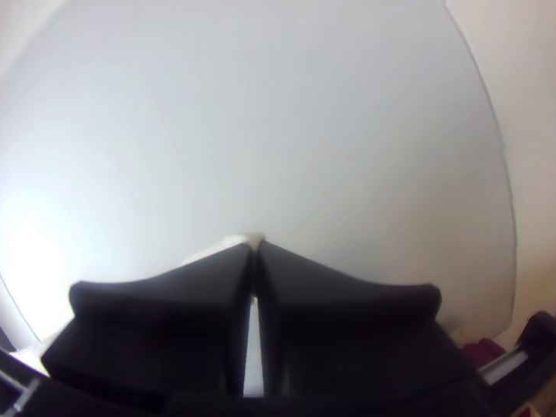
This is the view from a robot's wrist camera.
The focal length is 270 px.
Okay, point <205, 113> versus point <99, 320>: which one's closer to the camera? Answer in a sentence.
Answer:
Between point <99, 320> and point <205, 113>, the nearer to the camera turns out to be point <99, 320>.
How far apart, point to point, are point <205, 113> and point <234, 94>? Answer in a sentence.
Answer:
The distance of point <205, 113> from point <234, 94> is about 5.0 cm.
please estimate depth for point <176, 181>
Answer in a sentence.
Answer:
In camera coordinates, point <176, 181> has a depth of 36.4 cm.
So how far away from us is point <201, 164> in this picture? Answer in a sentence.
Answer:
The camera's distance to point <201, 164> comes out to 36.1 cm.
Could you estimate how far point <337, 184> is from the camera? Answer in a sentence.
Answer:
Point <337, 184> is at a depth of 36.2 cm.
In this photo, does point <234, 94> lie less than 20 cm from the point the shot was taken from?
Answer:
Nope
